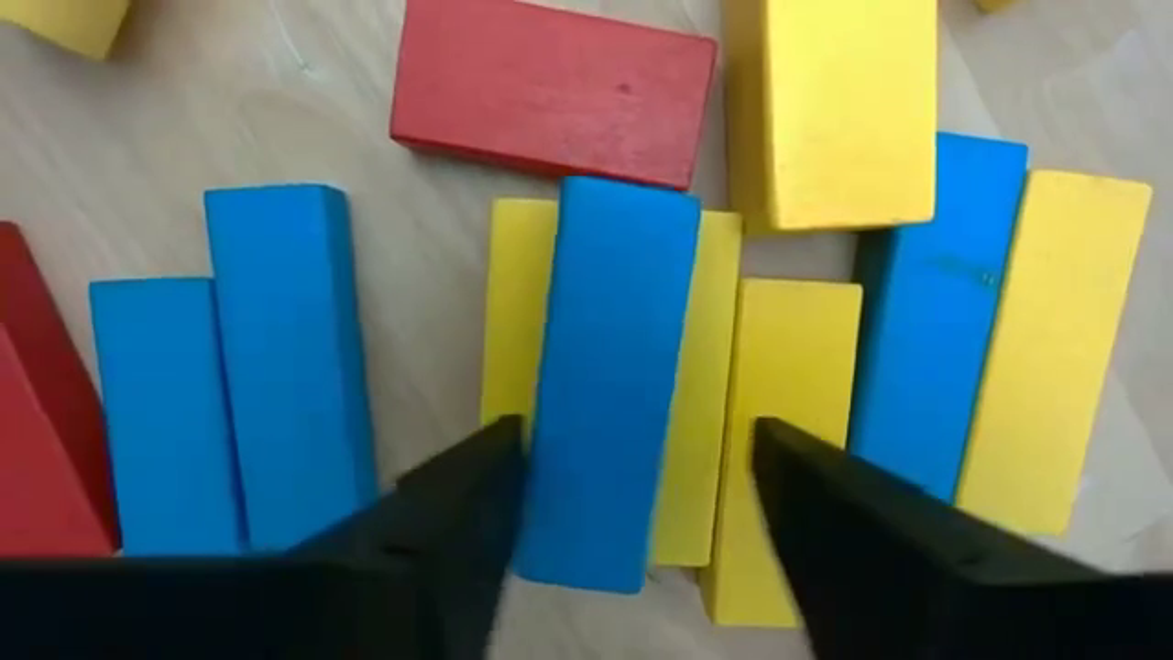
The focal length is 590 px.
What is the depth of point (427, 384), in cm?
13.8
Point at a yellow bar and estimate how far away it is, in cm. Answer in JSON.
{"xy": [796, 314], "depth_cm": 12.2}
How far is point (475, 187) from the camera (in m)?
0.133
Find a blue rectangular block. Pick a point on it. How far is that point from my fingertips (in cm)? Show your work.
Where the fingertips would meet: at (646, 434), depth ≈ 10.9 cm
Blue rectangular block: at (156, 336), depth ≈ 12.2 cm
Ahead = object depth − fingertip depth = 12.2 − 10.9 = 1.3 cm
Right of the fingertips ≈ -10.1 cm
Down from the fingertips ≈ -1.8 cm
Straight-line distance = √(ahead² + right² + down²) = √(1.3² + (-10.1)² + (-1.8)²) = 10.3 cm
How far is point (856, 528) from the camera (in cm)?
7.3
